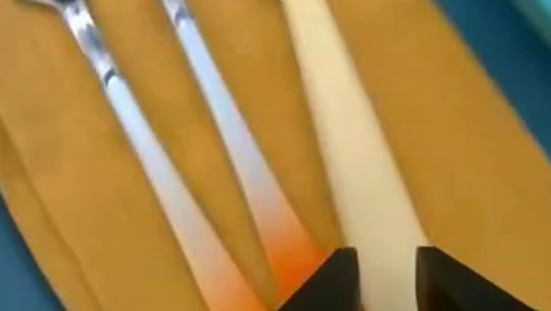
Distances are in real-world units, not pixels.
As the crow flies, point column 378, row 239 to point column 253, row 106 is 4 cm.
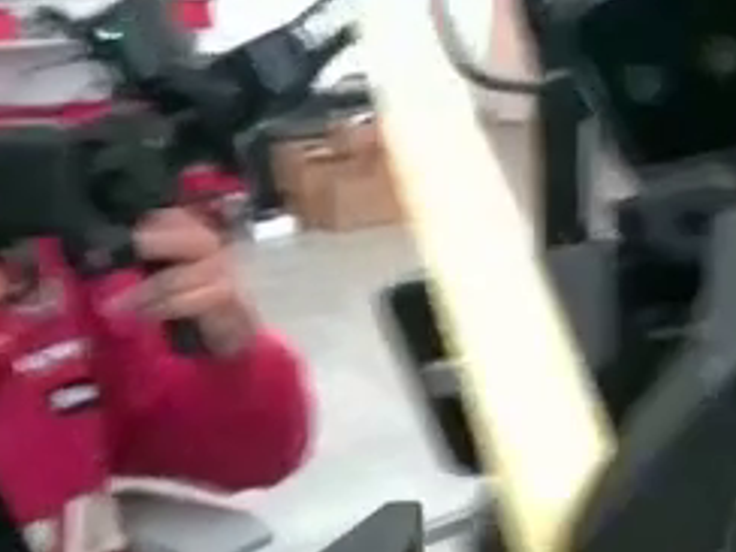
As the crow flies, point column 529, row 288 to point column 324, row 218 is 603 cm.
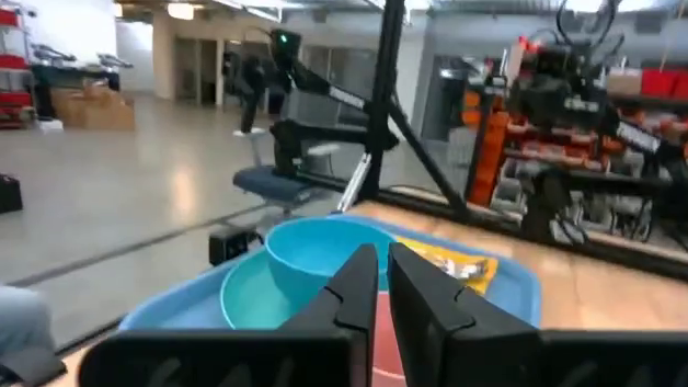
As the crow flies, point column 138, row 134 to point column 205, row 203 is 302 cm.
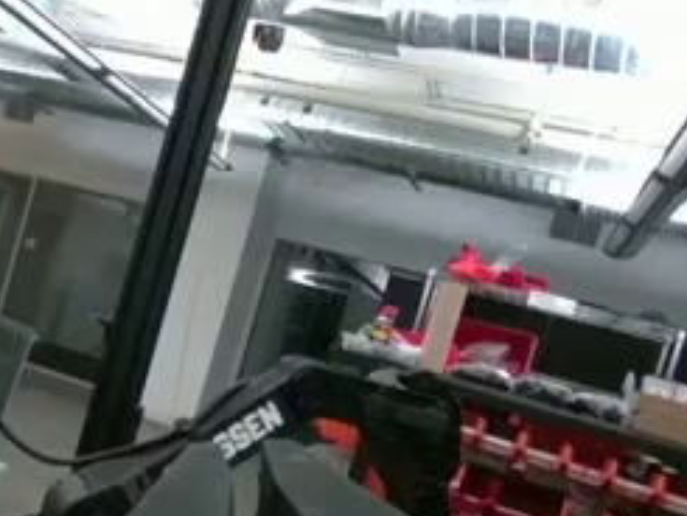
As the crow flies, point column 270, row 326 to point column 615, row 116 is 201 cm.
